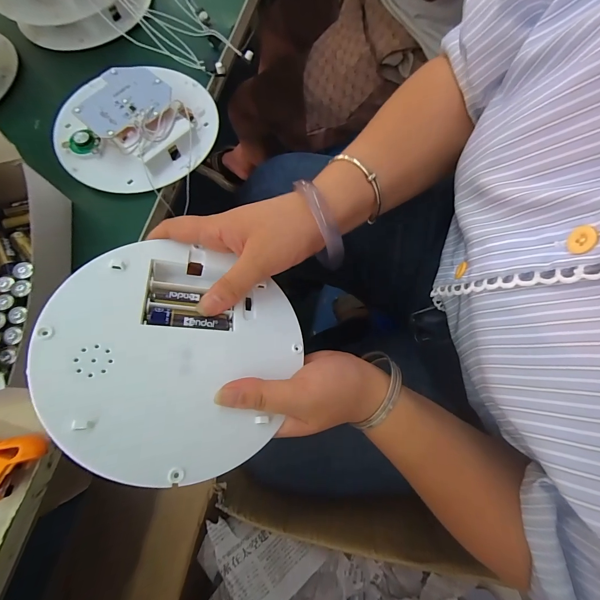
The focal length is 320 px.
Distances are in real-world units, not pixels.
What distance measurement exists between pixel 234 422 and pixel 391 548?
267 millimetres

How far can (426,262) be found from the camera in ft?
1.297

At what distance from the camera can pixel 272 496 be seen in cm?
36.2

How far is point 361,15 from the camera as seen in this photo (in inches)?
21.81

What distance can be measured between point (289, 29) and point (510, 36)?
75.4 centimetres

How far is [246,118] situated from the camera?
2.263 ft

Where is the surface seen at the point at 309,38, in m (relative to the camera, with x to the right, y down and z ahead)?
(0.022, -0.629, 0.758)

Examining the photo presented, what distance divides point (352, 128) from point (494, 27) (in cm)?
44.8

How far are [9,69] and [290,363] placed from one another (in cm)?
43.0

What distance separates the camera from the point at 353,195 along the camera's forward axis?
0.227 metres

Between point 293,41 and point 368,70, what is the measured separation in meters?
0.357

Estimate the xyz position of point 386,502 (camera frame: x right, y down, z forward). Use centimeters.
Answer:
(10.2, 24.0, 37.4)

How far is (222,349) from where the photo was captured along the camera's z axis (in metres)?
0.202

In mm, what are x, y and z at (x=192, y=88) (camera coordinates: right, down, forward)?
(-110, -217, 324)

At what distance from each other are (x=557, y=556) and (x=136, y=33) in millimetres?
565

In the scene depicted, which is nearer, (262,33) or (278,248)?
(278,248)

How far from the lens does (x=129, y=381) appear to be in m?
0.173

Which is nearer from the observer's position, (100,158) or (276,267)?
(276,267)

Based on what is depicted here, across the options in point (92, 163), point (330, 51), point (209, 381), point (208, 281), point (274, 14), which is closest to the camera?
point (209, 381)

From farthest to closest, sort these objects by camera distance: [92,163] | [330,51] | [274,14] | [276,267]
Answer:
[274,14]
[330,51]
[92,163]
[276,267]

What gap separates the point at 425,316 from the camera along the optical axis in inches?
13.61

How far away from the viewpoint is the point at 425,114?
0.242 meters

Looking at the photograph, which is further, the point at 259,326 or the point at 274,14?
the point at 274,14
